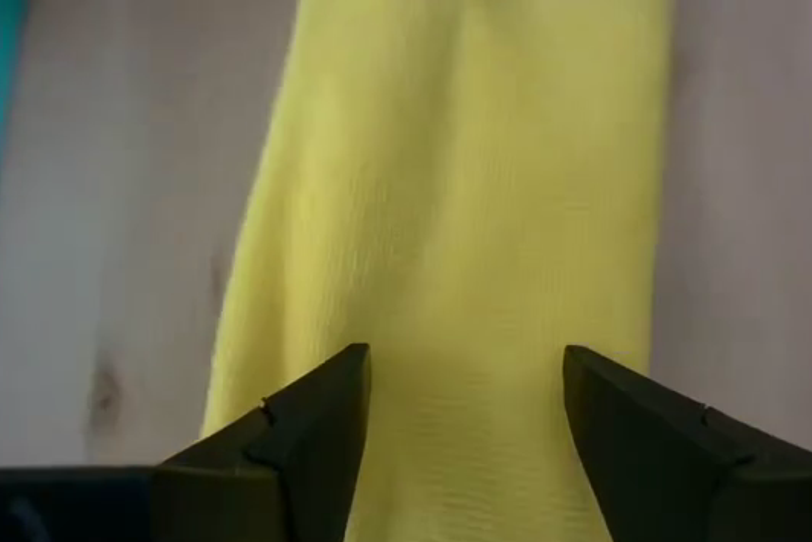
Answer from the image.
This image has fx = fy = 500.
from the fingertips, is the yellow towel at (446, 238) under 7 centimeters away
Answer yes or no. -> yes
